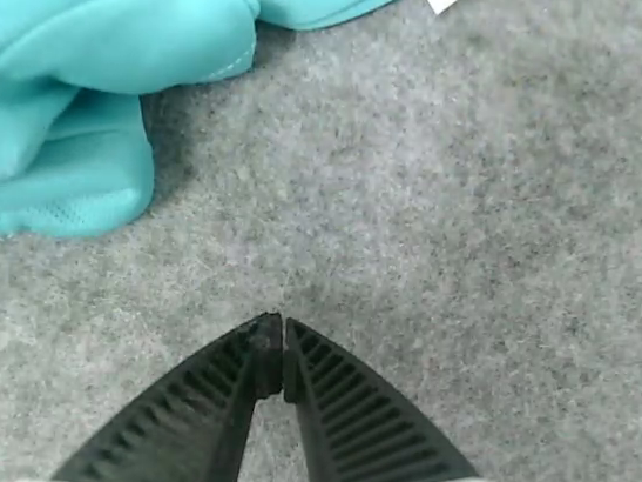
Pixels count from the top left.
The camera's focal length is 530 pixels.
The camera depth at the point at (x=399, y=323) is 14.0 cm.
The grey table located at (x=495, y=195) is at a depth of 14.5 cm.
From the grey table located at (x=495, y=195) to the point at (x=399, y=323) it is 4.4 cm.
Measured in 3D, the distance from the point at (x=173, y=359) to the point at (x=38, y=233) is 4.8 cm.
Looking through the camera, the point at (x=382, y=102) is about 14.6 cm away.
The z-distance from the camera to the point at (x=173, y=359) is 13.7 cm.
From the lens, the point at (x=609, y=454) is about 14.0 cm away.
Taking depth into account, the point at (x=382, y=102) and the point at (x=609, y=454) are 11.1 cm apart.
